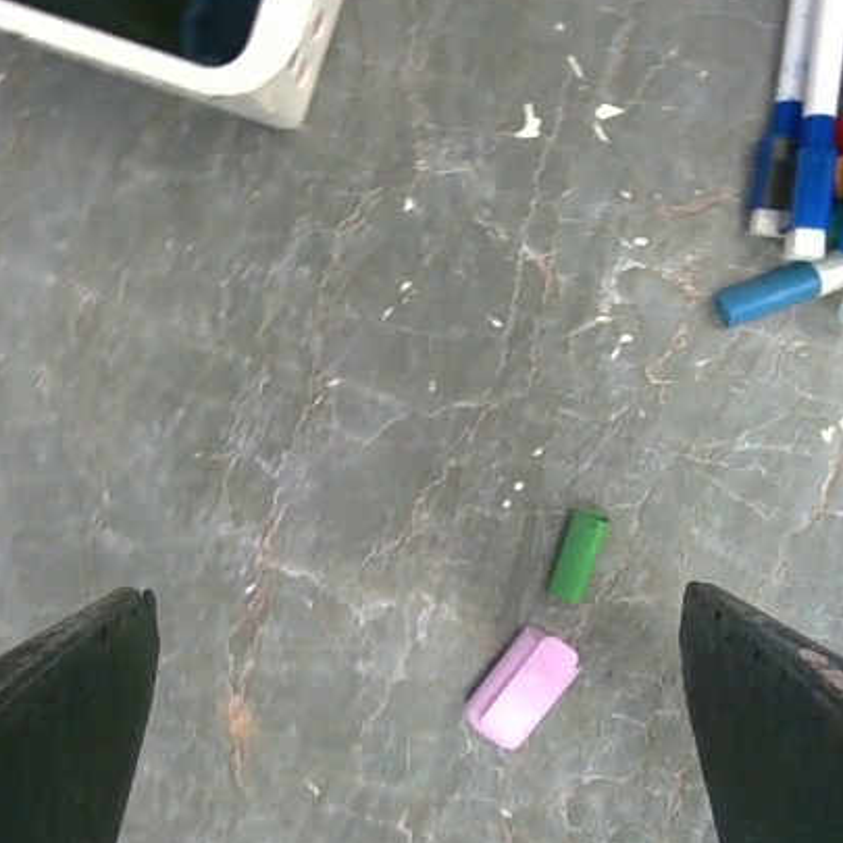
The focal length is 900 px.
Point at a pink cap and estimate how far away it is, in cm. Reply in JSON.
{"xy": [531, 675], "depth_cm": 30.3}
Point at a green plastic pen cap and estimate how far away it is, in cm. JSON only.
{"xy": [585, 527], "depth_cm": 30.2}
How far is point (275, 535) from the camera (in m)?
0.32
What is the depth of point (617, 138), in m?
0.29
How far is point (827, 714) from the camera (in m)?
0.09
